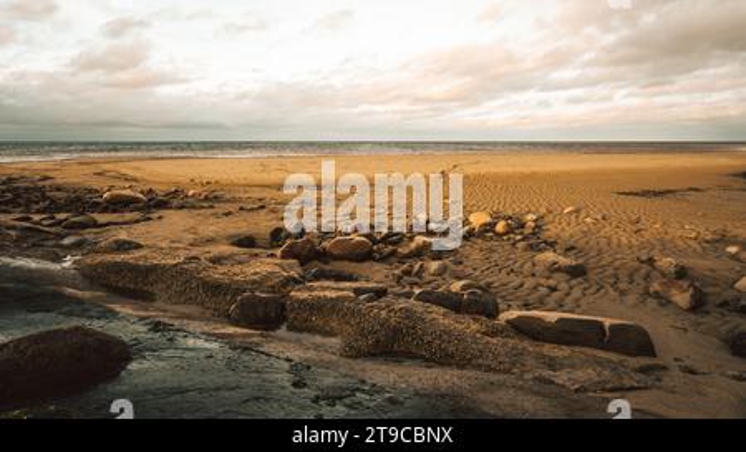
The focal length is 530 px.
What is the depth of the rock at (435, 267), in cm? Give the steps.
Endpoints: (424, 268), (447, 268)
Real size ≈ 31.5 cm
Apparent size = 447 - 424 = 23 px
Depth = focal length * real size / apparent size = 530 * 31.5 / 23 = 725.9 cm
